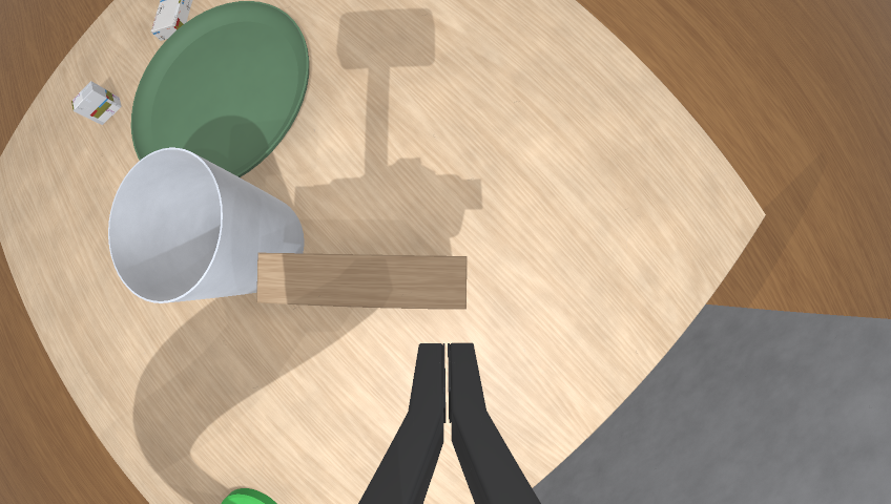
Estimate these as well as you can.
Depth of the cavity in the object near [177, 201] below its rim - 178 mm
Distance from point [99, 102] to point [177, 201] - 282 mm
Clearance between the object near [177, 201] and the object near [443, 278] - 28 mm
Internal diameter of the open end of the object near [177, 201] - 109 mm
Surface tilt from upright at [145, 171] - 0 deg
